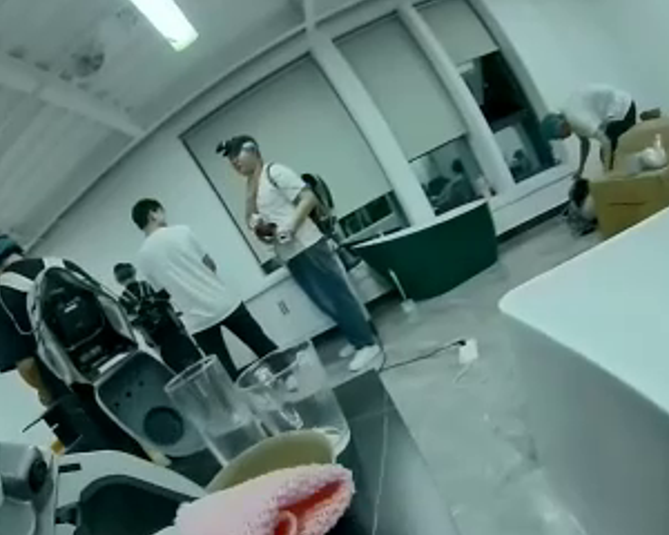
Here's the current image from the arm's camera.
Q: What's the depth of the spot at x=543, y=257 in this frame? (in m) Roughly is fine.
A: about 2.7 m
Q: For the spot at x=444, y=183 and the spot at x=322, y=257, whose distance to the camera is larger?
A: the spot at x=444, y=183
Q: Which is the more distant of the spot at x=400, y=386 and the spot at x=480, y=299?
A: the spot at x=480, y=299
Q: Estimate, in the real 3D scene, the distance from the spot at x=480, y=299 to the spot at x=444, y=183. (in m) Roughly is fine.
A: about 1.6 m
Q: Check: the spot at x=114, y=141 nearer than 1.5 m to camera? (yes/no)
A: no
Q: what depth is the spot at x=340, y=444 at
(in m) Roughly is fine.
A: about 0.3 m
